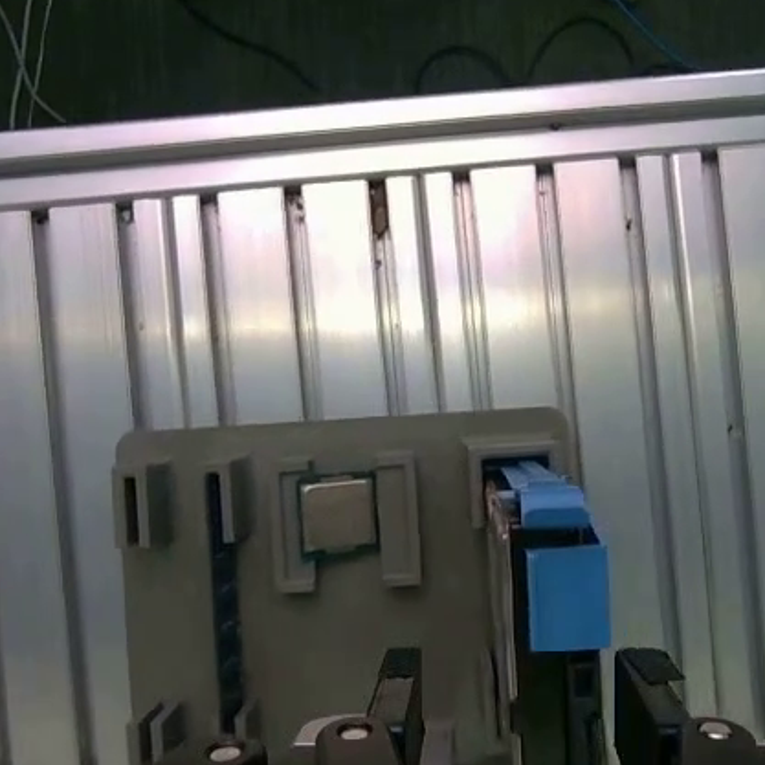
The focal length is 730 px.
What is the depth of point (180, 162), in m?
0.347
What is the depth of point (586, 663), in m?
0.188
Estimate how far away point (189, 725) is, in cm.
33.1
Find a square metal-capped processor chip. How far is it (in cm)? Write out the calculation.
Pixel: (336, 501)
Edges: (335, 477), (340, 553)
Size in pixels = √((340 − 335)² + (553 − 477)²) = 76 px
True size ≈ 3.4 cm
Depth = focal length × true size ÷ size in pixels = 730 × 3.4 ÷ 76 = 32.7 cm
